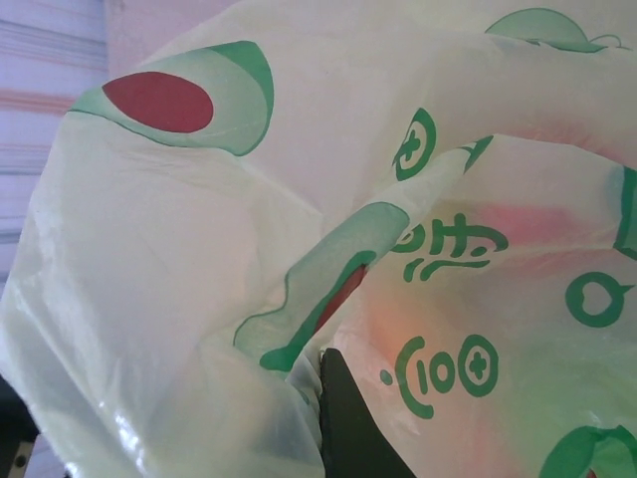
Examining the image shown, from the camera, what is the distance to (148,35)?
1.728 feet

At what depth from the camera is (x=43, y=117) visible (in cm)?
65.2

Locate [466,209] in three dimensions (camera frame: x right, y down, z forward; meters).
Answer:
(0.060, -0.011, 0.155)

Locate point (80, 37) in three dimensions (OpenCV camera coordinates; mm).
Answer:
(-405, -341, 666)

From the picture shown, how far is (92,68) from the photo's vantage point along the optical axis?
0.684 meters

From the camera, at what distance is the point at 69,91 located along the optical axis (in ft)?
2.194

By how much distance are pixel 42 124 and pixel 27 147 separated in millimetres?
45

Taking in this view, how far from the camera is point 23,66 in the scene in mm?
625

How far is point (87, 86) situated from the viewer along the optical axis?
683mm

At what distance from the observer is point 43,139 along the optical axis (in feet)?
2.156

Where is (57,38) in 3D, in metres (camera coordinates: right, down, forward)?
(-0.431, -0.329, 0.646)

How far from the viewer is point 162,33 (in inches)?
19.45

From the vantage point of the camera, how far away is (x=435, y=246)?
15.9 centimetres
